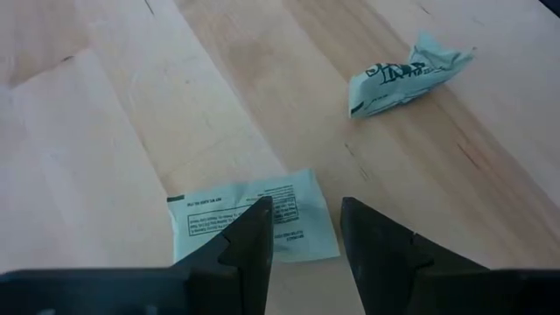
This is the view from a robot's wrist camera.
Comparing pixel (528, 157) and pixel (215, 31), the smaller distance from the camera belongs to pixel (528, 157).
Pixel (51, 80) and pixel (528, 157) are 210 millimeters apart.
Pixel (51, 80) is more remote from the camera than pixel (220, 198) by 25 millimeters.
In camera coordinates, pixel (74, 144) has a depth of 123 millimeters.
The camera sees pixel (65, 264) at a depth of 111 millimeters.
Looking through the camera, pixel (507, 86) is about 118 millimeters away.
A straight line from pixel (74, 144) to pixel (215, 31) would be 81 millimeters long.
Pixel (65, 264) lies at a distance from pixel (220, 198) of about 68 millimeters.
